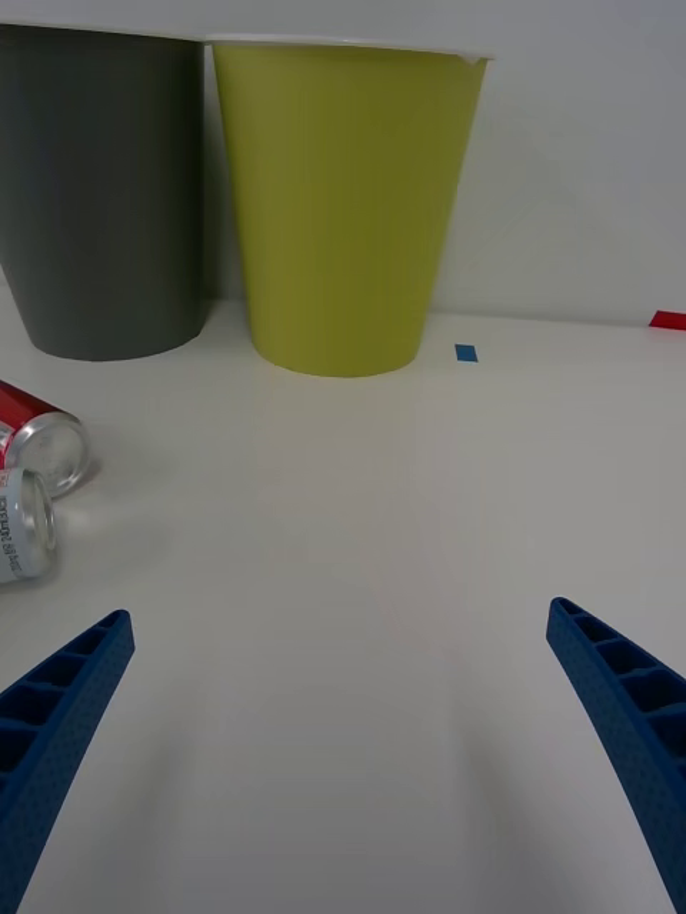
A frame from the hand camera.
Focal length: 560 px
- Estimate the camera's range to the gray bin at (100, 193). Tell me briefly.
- 390 mm from the camera.
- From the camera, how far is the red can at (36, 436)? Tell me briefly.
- Maybe 298 mm.
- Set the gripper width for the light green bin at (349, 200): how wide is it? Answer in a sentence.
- That'd be about 168 mm.
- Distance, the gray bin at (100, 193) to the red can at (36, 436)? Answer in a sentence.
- I get 197 mm.
